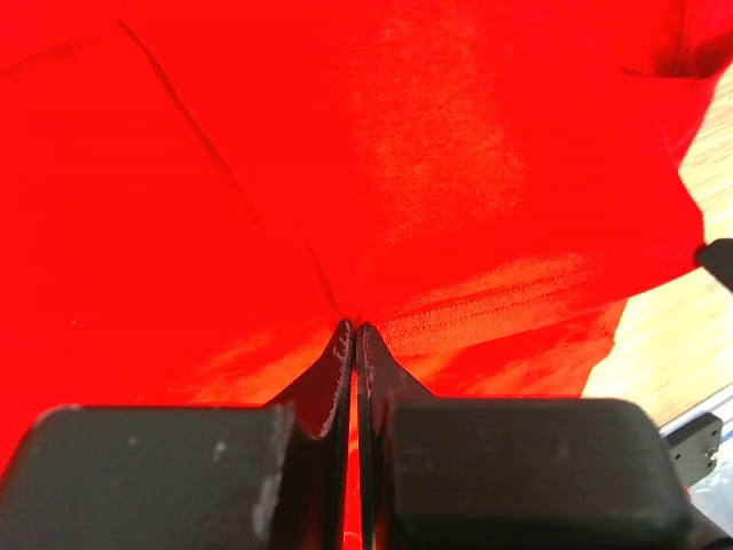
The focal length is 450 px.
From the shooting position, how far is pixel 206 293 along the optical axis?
17.4 centimetres

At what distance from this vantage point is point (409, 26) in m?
0.160

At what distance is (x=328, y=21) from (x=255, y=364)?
0.135 metres

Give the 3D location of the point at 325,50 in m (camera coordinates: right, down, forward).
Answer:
(-0.014, -0.077, 0.152)

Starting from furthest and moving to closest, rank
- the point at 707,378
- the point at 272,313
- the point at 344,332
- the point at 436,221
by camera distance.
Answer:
1. the point at 707,378
2. the point at 272,313
3. the point at 436,221
4. the point at 344,332

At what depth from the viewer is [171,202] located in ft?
0.518

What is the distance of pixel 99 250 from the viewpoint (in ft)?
0.508

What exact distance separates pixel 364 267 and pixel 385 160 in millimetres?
39

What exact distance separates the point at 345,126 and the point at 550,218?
0.082 metres

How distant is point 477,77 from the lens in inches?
6.65

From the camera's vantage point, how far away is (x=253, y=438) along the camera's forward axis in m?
0.032

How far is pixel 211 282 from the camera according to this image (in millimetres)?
173

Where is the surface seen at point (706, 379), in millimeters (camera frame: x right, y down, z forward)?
(266, 80, 349)

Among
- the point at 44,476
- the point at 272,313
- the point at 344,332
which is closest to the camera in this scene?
the point at 44,476

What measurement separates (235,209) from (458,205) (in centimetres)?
8.2

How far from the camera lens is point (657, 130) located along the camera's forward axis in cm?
17.9

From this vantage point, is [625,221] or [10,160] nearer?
[10,160]

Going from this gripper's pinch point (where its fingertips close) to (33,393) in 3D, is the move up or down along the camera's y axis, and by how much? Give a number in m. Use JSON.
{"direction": "down", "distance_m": 0.025}

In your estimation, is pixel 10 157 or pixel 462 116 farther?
pixel 462 116

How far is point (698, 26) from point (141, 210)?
0.248m

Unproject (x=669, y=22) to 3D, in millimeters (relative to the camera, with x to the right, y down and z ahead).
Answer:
(135, -114, 200)

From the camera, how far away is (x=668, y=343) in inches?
12.25

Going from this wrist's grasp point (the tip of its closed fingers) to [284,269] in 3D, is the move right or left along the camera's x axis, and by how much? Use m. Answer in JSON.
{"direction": "left", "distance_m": 0.030}

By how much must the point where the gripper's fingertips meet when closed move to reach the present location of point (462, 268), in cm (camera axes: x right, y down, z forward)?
(3.7, -2.1, 1.0)

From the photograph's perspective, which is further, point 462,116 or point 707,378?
point 707,378

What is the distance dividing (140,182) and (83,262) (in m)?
0.035

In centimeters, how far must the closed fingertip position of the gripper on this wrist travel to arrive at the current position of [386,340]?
1.3
